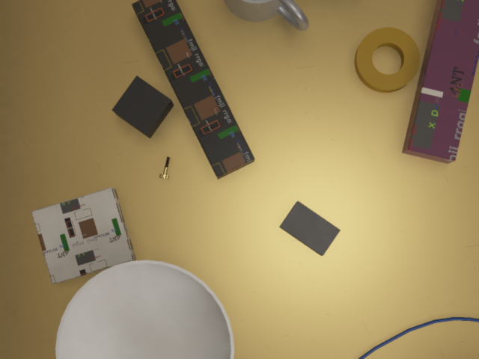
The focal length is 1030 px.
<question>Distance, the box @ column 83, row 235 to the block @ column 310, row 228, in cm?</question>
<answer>22.2</answer>
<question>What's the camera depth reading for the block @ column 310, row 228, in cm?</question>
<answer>100.0</answer>
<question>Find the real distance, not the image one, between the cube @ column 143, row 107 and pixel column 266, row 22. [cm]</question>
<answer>15.8</answer>
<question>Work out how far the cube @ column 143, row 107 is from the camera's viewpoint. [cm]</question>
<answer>99.9</answer>
